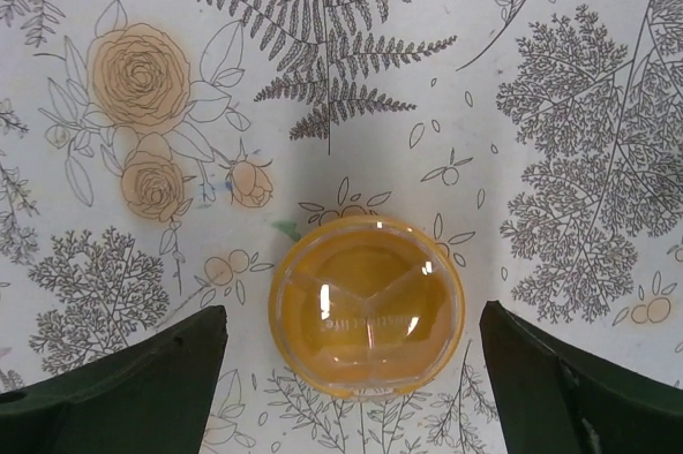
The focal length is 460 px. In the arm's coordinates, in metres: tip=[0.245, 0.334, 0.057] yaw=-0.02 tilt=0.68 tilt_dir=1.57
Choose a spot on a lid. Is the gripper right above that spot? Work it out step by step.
Lid: pixel (369, 309)
Spot straight below the gripper: (356, 288)
Offset right in the picture ≈ 0.006 m
Offset up in the picture ≈ -0.009 m
Picture right, in the arm's axes = (cos(yaw), sin(yaw)) = (cos(-0.02), sin(-0.02)) = (1.000, -0.020)
Picture up, in the arm's axes = (-sin(yaw), cos(yaw)) = (0.020, 1.000)
Move = offset right × picture right + offset up × picture up = 0.006 × (1.000, -0.020) + (-0.009) × (0.020, 1.000) = (0.006, -0.009) m
Goal = tip + move = (0.245, 0.334) + (0.006, -0.009) = (0.251, 0.325) m
Distance to move = √(0.006² + (-0.009)²) = 0.011 m
Lined up (within 0.02 m)? 0.011 < 0.02, so yes
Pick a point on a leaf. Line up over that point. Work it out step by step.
Leaf: pixel (112, 19)
Spot straight below the gripper: (356, 288)
Offset right in the picture ≈ -0.091 m
Offset up in the picture ≈ 0.102 m
Picture right, in the arm's axes = (cos(yaw), sin(yaw)) = (cos(-0.02), sin(-0.02)) = (1.000, -0.020)
Picture up, in the arm's axes = (-sin(yaw), cos(yaw)) = (0.020, 1.000)
Move = offset right × picture right + offset up × picture up = -0.091 × (1.000, -0.020) + 0.102 × (0.020, 1.000) = (-0.089, 0.104) m
Goal = tip + move = (0.245, 0.334) + (-0.089, 0.104) = (0.156, 0.438) m
Distance to move = √((-0.089)² + 0.104²) = 0.137 m
Lined up before the move (within 0.02 m)? 0.137 ≥ 0.02, so no
